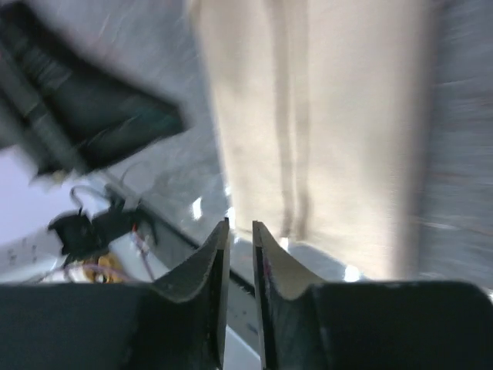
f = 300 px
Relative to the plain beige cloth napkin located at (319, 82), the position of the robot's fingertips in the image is lower.
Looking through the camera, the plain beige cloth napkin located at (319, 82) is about 195mm away.
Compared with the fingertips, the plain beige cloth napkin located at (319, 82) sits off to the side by 51mm to the right.
